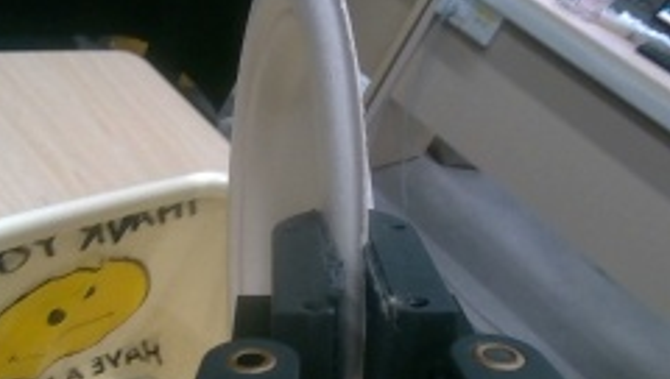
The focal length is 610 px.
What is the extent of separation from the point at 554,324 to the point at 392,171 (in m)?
0.688

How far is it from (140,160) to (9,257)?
11.59 inches

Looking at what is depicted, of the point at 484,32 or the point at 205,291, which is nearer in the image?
the point at 205,291

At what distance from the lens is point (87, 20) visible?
119.1cm

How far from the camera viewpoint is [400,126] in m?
1.924

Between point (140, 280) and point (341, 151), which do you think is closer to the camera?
point (341, 151)

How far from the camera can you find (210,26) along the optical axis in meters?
1.448

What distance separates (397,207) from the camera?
1.899 meters

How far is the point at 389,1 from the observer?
1644mm

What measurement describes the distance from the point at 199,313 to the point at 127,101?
0.982 ft

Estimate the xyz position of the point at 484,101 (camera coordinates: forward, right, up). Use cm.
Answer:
(157.3, 37.0, 21.9)

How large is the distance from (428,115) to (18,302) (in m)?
1.520

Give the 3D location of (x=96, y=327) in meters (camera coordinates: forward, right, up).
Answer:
(0.274, -0.113, -0.065)

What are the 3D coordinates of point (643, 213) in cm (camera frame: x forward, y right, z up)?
(141.2, 68.3, -5.5)

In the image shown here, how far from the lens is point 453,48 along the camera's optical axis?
5.200ft

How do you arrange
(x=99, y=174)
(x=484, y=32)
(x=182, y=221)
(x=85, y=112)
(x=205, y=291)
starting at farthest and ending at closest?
(x=484, y=32), (x=85, y=112), (x=99, y=174), (x=205, y=291), (x=182, y=221)

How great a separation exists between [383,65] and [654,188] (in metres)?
0.720

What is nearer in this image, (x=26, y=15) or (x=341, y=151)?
(x=341, y=151)

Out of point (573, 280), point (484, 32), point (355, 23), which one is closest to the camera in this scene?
point (484, 32)

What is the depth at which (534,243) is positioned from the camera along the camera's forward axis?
7.044 ft

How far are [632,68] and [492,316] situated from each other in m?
0.725

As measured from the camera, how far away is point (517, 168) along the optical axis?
156.1 centimetres

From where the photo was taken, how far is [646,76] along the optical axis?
133.4cm
